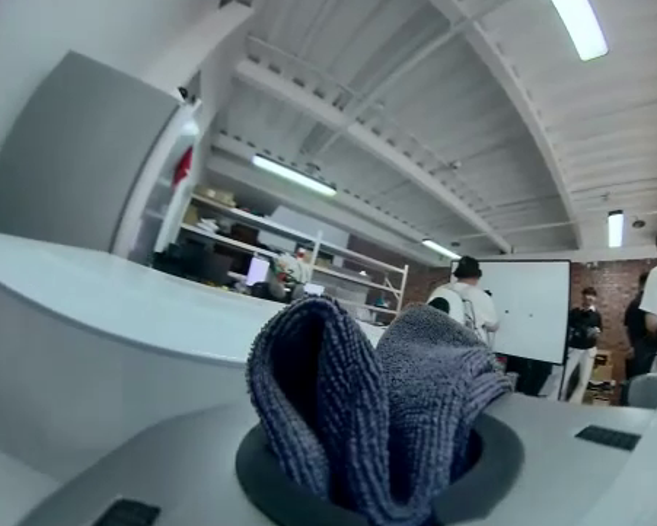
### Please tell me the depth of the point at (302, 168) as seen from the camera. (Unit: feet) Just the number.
11.7

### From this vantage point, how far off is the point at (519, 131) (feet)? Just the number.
4.8

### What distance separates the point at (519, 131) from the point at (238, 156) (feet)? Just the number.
12.8

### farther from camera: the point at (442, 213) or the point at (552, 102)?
point at (442, 213)

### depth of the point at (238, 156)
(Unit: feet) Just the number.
11.2

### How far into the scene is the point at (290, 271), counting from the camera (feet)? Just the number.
5.9

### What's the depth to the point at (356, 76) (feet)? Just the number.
5.4

